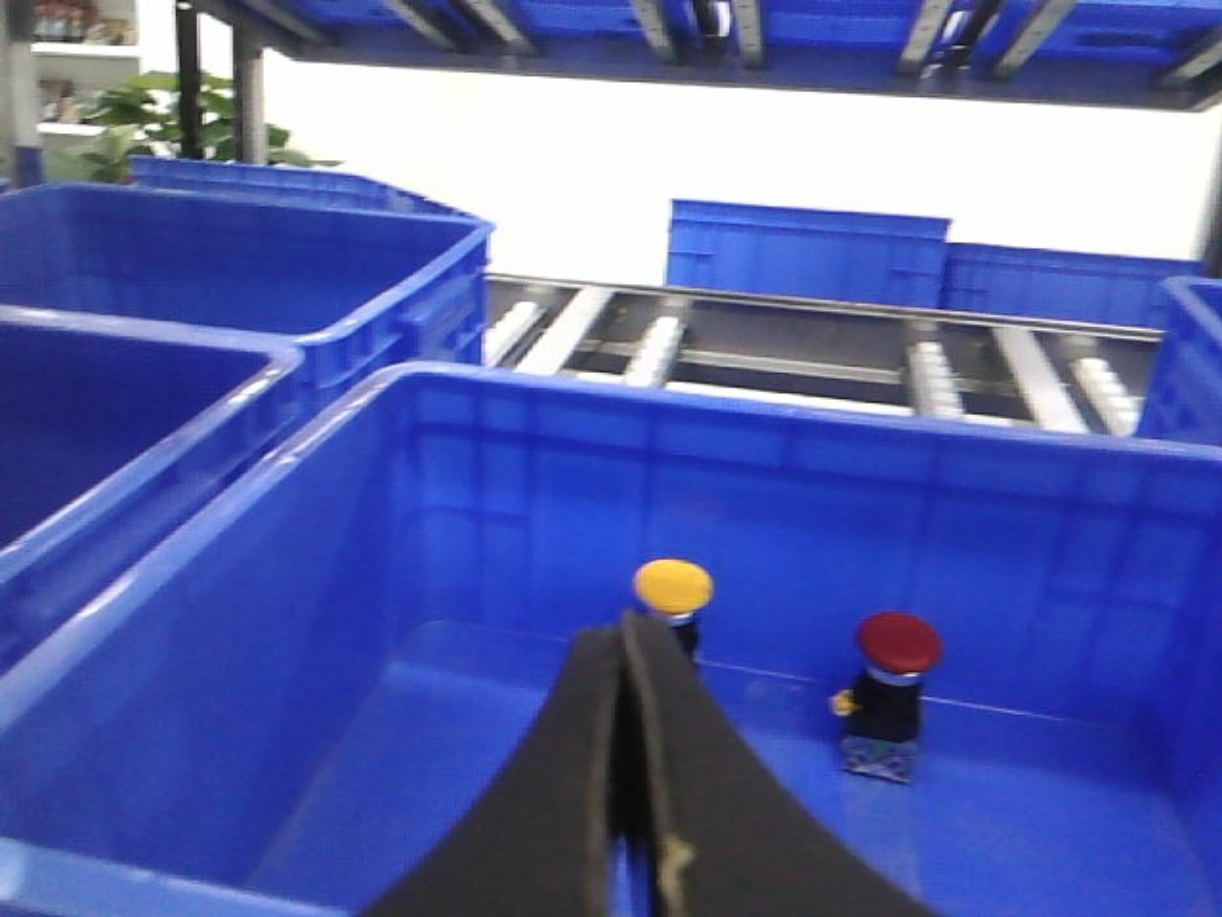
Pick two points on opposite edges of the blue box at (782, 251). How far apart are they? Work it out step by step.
Physical span ≈ 35.0 cm
Edge pixels: (671, 243), (943, 263)
Apparent span = √((943 − 671)² + (263 − 243)²) = 273 px
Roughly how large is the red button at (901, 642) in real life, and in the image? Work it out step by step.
Physical span ≈ 3.6 cm
Edge pixels: (858, 642), (940, 642)
Apparent span = 940 − 858 = 82 px
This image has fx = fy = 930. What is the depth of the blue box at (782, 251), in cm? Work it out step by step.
Depth = focal length × physical span / apparent span = 930 × 35.0 / 273 = 119.2 cm
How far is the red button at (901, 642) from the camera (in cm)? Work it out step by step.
Depth = focal length × physical span / apparent span = 930 × 3.6 / 82 = 40.8 cm
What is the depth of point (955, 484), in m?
0.43
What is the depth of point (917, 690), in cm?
41.3
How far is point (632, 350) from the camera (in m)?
1.08
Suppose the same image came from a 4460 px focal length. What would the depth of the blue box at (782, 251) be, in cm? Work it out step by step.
Depth = focal length × physical span / apparent span = 4460 × 35.0 / 273 = 571.8 cm
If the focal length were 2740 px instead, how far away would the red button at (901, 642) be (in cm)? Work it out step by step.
Depth = focal length × physical span / apparent span = 2740 × 3.6 / 82 = 120.3 cm
